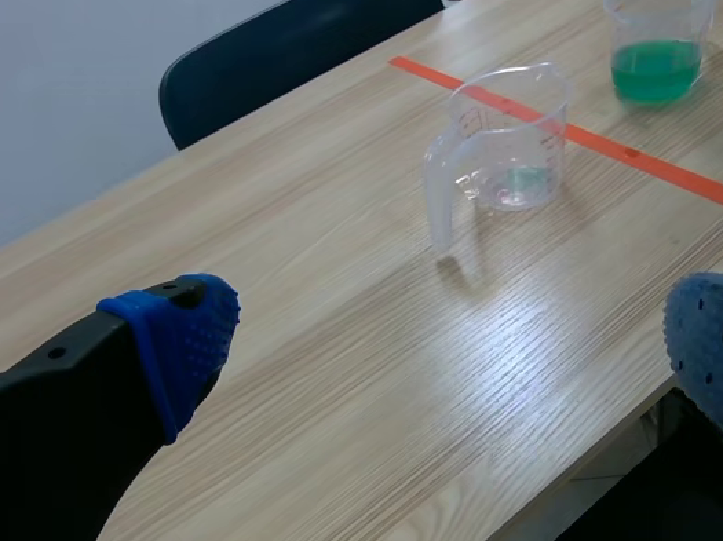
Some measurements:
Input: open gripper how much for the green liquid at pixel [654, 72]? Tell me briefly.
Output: Somewhere near 7.4 cm.
